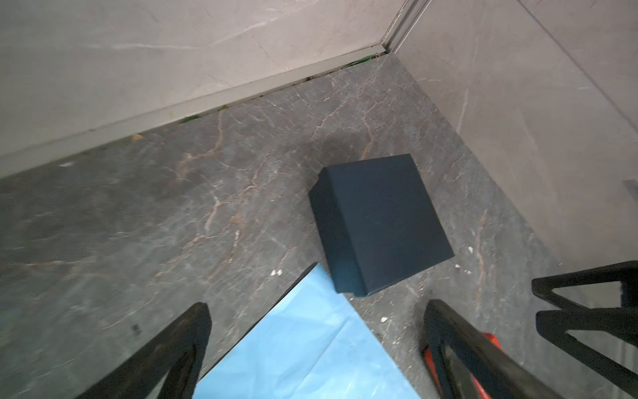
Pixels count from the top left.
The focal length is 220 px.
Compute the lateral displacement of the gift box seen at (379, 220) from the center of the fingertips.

right 66 millimetres

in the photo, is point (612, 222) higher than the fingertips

yes

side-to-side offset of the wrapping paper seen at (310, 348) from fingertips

left 8 millimetres

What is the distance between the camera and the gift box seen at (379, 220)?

241 millimetres

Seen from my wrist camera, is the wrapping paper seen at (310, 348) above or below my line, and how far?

down 163 millimetres

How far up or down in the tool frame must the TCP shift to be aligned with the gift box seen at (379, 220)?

down 47 millimetres

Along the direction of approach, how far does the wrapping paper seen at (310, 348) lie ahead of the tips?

81 millimetres

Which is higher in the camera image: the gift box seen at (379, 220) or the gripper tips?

the gift box seen at (379, 220)

